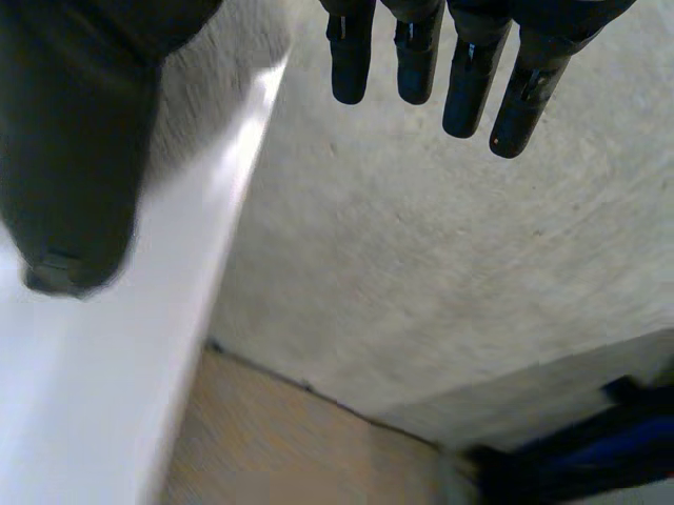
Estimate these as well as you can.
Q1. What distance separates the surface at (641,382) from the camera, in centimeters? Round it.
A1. 101 cm

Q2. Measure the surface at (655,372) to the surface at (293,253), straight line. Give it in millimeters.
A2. 921 mm

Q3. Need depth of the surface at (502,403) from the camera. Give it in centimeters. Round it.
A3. 111 cm

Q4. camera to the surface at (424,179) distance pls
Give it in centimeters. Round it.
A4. 65 cm

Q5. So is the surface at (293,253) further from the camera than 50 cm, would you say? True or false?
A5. true

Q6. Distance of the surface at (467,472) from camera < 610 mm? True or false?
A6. false

